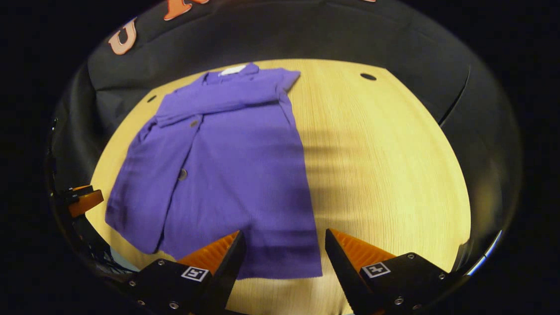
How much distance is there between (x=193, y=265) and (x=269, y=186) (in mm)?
146

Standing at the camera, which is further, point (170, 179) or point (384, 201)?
point (170, 179)

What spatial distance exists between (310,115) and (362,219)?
8.74 inches

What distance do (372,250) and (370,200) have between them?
0.382 feet

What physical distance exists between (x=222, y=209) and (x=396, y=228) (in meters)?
0.24

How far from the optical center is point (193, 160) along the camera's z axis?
0.768 feet

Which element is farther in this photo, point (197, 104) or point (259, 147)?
point (197, 104)

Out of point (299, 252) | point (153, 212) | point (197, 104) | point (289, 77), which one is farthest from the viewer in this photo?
point (289, 77)

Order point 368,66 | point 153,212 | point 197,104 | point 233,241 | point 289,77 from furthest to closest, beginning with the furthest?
point 368,66 → point 289,77 → point 197,104 → point 153,212 → point 233,241

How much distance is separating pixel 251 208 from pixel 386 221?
0.18 metres

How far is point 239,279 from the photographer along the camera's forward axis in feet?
0.44

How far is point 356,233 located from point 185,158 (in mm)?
289

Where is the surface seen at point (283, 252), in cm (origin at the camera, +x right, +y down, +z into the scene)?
(0.5, 12.3, 15.2)

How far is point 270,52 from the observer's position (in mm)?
458

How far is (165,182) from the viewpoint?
20.9 centimetres

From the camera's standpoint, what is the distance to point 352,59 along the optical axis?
0.46m

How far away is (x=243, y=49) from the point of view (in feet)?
1.42

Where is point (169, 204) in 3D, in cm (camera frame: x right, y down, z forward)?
(-16.7, 7.8, 18.8)

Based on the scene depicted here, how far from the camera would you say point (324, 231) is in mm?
168

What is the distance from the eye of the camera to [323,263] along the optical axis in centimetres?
14.3

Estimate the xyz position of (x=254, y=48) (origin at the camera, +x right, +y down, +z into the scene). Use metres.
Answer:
(-0.089, -0.443, 0.434)

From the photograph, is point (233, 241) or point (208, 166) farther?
point (208, 166)

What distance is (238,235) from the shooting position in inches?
5.12
